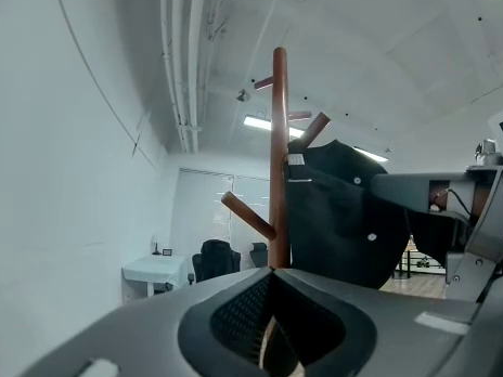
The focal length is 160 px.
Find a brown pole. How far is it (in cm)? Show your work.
Position in the image: (320, 122)
Opposite edges: (301, 145), (326, 115)
Size in the image = sqrt((326 - 301)^2 + (145 - 115)^2) = 39 px
Actual size: about 5.1 cm
Depth = focal length * actual size / size in the image = 160 * 5.1 / 39 = 20.9 cm
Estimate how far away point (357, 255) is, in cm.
13.9
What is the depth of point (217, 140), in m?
3.205
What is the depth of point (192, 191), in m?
2.859
